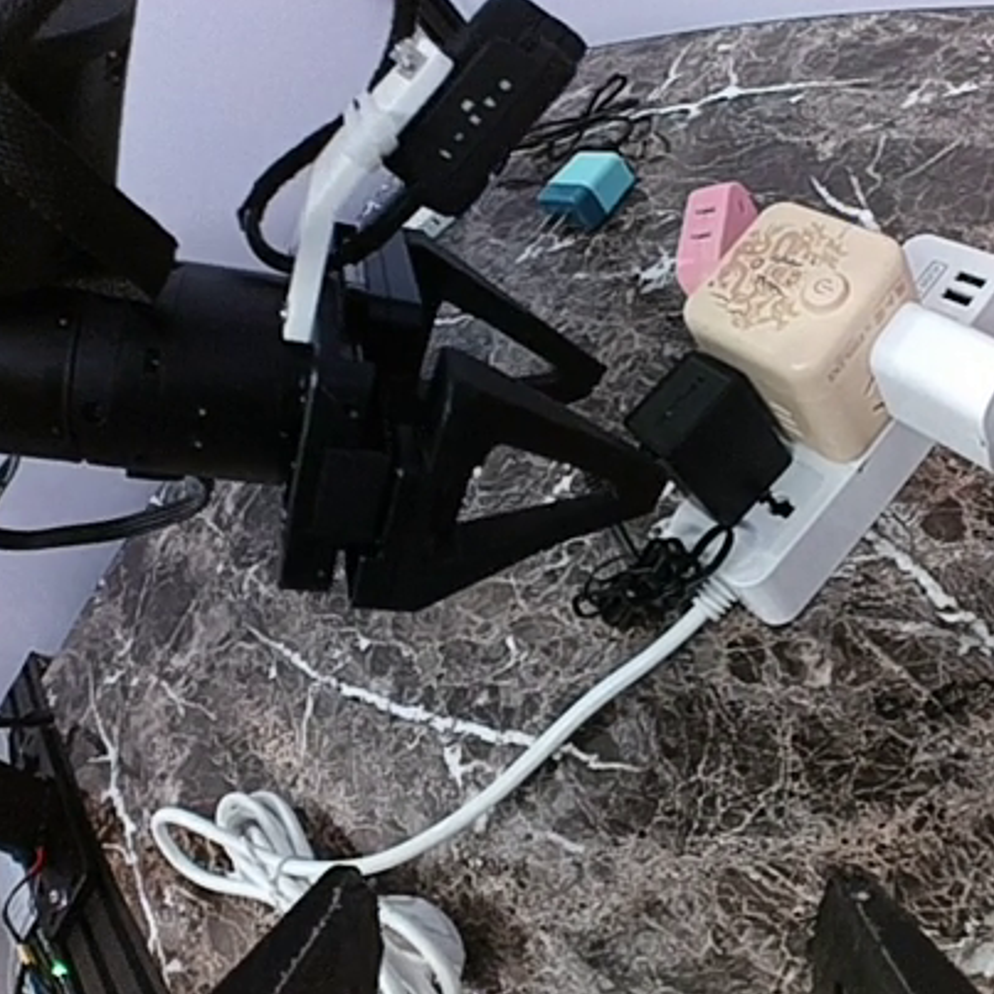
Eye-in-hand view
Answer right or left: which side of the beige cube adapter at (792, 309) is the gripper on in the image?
left
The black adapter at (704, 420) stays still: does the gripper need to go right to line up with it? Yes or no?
yes
